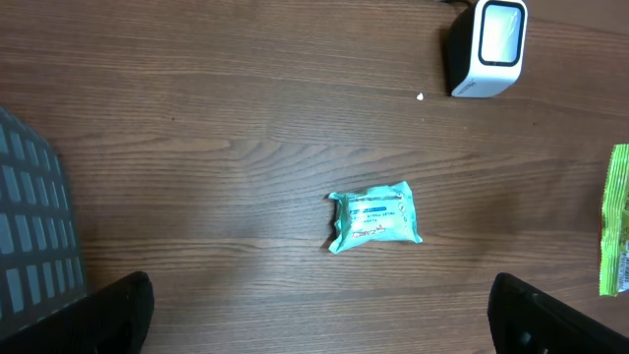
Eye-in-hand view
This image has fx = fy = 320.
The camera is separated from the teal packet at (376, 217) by 15.4 in.
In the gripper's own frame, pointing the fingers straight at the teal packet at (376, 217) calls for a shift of 2.9 in right and 5.7 in down.
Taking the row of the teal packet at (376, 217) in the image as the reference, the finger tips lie below it.
